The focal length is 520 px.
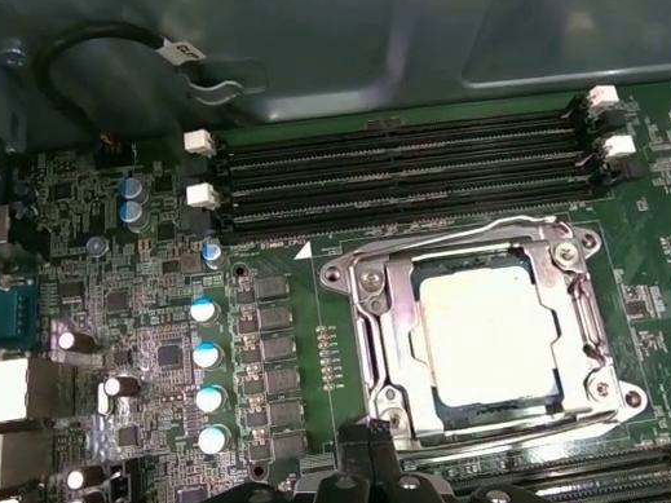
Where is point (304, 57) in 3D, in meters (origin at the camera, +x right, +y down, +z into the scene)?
(-0.010, -0.064, 0.169)

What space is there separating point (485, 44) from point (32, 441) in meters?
0.191

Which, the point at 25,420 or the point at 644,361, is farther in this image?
the point at 644,361

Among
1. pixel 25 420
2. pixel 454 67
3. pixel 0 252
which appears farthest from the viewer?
pixel 454 67

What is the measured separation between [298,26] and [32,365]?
0.126m

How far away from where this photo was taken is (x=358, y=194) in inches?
7.38

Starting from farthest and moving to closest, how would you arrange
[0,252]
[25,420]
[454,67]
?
[454,67], [0,252], [25,420]

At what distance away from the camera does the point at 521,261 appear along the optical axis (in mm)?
180

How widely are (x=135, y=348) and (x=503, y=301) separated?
0.125 meters

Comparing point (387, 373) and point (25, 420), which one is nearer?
point (25, 420)

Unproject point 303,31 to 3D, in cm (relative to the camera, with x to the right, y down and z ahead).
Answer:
(-1.0, -6.8, 15.8)

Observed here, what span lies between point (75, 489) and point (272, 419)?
0.060 metres

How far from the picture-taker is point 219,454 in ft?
0.539

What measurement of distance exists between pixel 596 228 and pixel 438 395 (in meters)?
0.088

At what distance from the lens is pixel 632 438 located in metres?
0.168

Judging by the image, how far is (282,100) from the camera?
19.2 centimetres

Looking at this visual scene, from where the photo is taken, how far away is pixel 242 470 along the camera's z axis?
16.3 centimetres

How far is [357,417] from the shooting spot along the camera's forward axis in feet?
0.553

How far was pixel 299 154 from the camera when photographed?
0.191 metres

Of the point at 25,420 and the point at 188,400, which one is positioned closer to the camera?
the point at 25,420

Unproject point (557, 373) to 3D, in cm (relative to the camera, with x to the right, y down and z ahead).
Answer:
(7.3, 4.0, 16.7)

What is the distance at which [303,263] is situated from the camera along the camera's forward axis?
182 millimetres

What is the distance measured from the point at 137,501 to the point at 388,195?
13.0cm
